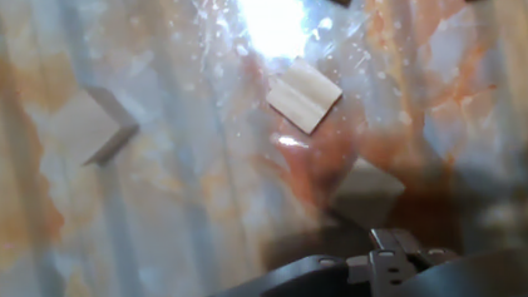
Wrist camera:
The pale block at (304,95) and the turned block at (94,127) sit about 4.3 in from each other.
The true width of the pale block at (304,95) is 1.2 in.
The pale block at (304,95) is at a depth of 11.5 in.
Measured from the camera, the turned block at (94,127) is 11.5 in away.
